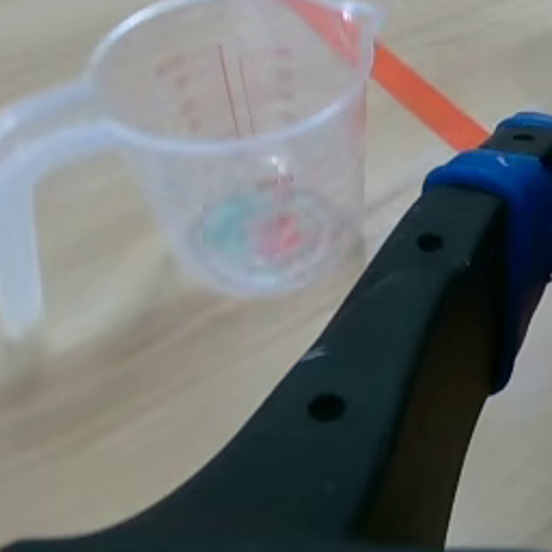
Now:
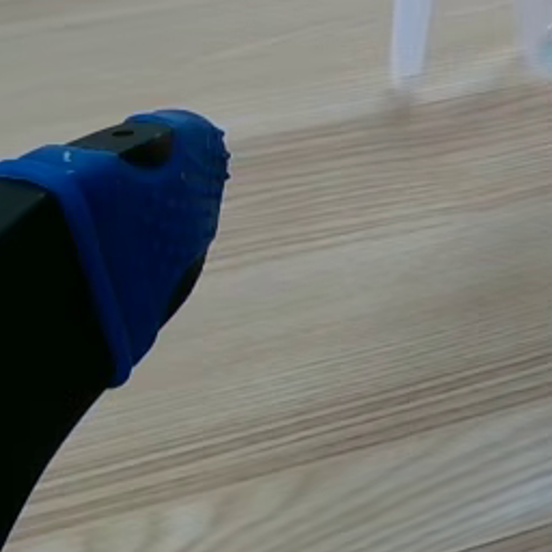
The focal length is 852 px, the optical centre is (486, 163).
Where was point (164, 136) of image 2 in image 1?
on the gripper
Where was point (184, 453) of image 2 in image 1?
out of view
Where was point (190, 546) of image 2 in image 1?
out of view
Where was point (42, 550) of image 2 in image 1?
out of view
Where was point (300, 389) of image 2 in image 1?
out of view
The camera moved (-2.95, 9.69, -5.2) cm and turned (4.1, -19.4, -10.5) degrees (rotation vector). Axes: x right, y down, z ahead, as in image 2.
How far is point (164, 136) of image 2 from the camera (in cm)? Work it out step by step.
In image 1: it moves with the camera, so can't triangulate
Depth by eye ~ 9.8 cm
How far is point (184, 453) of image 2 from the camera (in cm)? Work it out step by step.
In image 1: out of view, so can't triangulate
Depth by eye ~ 23.6 cm
